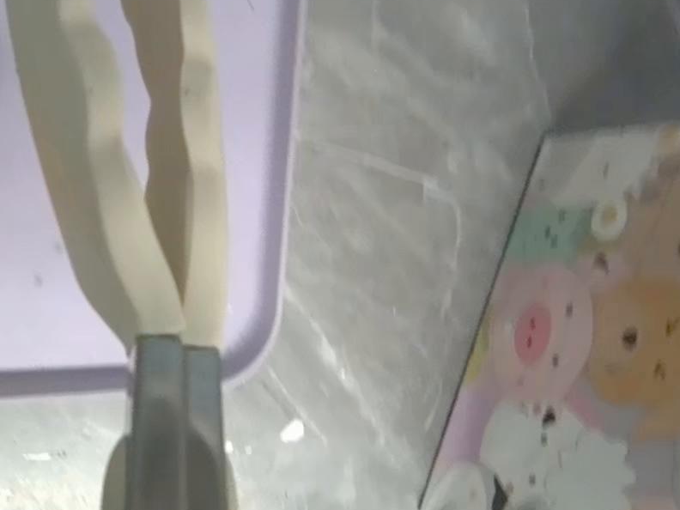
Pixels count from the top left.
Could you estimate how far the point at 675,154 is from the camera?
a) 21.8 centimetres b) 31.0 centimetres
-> b) 31.0 centimetres
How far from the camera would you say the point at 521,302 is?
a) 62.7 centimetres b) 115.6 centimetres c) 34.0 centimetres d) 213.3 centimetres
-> c) 34.0 centimetres
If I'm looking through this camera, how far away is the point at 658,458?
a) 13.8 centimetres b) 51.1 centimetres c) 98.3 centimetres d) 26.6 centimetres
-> d) 26.6 centimetres
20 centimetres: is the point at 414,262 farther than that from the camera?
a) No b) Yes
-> b) Yes
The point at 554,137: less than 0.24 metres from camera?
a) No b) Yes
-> a) No
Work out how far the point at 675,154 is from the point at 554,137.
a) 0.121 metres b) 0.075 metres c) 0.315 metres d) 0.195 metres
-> b) 0.075 metres
